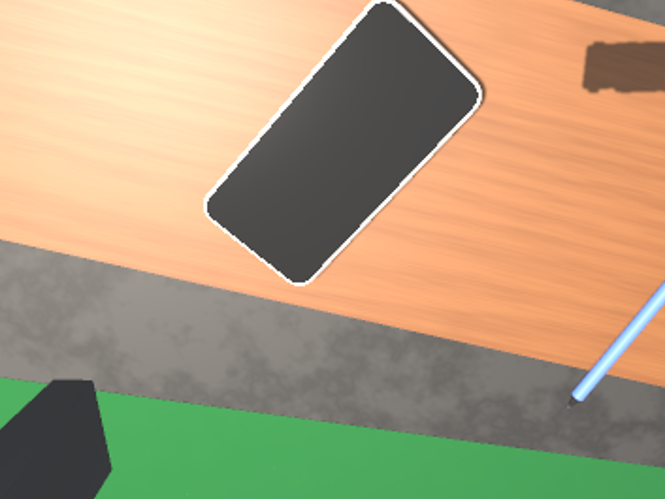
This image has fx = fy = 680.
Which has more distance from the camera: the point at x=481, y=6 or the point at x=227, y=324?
point at x=227, y=324
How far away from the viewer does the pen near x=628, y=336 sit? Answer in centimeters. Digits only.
39.6
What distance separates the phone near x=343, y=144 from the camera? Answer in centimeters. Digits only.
37.6
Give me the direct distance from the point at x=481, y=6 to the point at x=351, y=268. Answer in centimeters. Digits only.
16.6
